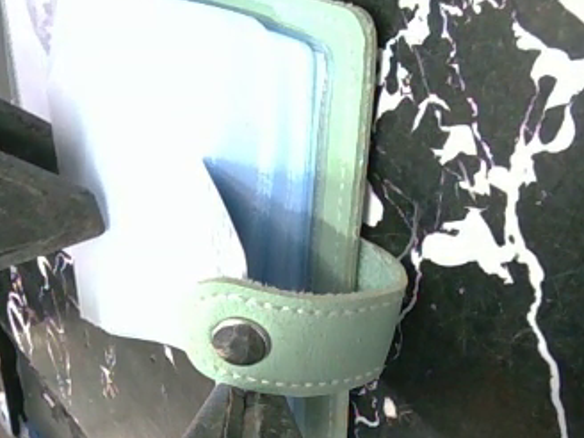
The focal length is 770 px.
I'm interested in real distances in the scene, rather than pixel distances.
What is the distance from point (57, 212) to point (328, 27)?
0.088 metres

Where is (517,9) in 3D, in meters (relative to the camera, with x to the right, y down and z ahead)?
(0.031, -0.029, 0.112)

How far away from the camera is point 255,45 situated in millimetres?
149

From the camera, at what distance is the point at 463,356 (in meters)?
0.136

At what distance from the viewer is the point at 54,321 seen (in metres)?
0.320

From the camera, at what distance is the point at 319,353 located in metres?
0.129

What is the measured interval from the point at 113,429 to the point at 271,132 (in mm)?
190

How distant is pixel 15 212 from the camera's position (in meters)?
0.187

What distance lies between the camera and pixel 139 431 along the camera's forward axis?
275 millimetres

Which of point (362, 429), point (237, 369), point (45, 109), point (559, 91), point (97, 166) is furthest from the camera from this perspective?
point (45, 109)

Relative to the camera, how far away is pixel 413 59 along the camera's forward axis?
129 mm

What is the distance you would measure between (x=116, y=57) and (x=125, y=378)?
12.9 cm

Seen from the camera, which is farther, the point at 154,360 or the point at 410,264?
the point at 154,360

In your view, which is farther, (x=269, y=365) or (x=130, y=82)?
(x=130, y=82)

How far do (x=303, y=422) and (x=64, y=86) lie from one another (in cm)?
10.7

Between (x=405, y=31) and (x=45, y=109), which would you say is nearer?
(x=405, y=31)

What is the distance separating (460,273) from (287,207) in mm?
39

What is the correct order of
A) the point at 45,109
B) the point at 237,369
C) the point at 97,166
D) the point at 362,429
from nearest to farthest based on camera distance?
the point at 237,369 → the point at 362,429 → the point at 97,166 → the point at 45,109

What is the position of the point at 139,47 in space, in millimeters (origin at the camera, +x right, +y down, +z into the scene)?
(-34, -38, 176)

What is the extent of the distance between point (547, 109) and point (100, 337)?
8.24 inches

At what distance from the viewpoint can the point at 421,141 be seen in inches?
5.20

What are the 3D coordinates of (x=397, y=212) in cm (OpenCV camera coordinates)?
(1.9, -0.1, 14.1)

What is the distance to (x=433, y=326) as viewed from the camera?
0.141 m
